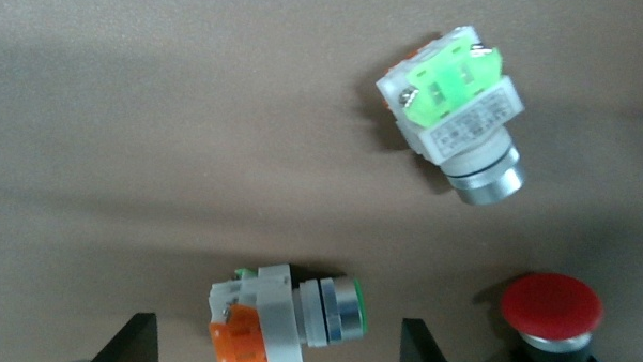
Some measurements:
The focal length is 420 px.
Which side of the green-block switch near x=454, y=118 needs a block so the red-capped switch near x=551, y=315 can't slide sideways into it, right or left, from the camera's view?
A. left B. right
B. right
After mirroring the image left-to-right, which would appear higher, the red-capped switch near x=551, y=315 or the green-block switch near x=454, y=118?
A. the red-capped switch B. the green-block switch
B. the green-block switch
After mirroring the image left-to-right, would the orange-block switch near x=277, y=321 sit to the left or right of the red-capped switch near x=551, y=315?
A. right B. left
A. right
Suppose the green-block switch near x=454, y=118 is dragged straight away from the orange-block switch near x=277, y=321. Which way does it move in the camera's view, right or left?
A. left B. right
B. right
